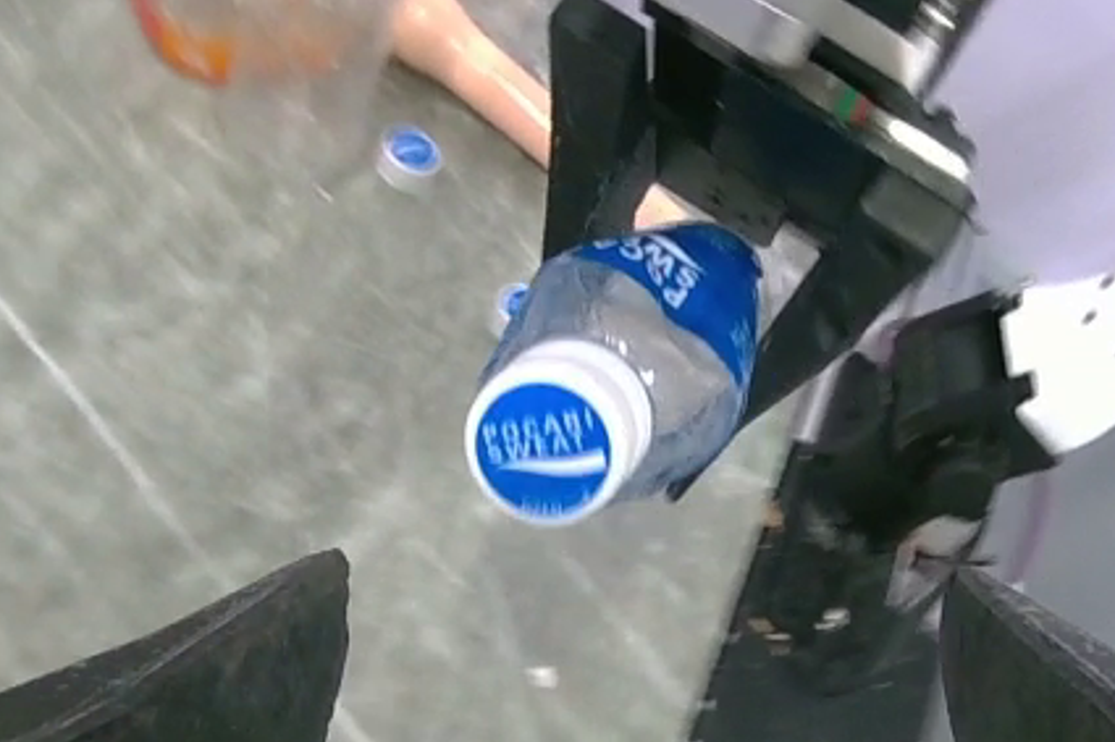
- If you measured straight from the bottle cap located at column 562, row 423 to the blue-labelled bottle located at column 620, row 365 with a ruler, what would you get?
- I get 2.0 cm.
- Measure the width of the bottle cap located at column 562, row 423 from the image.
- Looks like 3.4 cm.
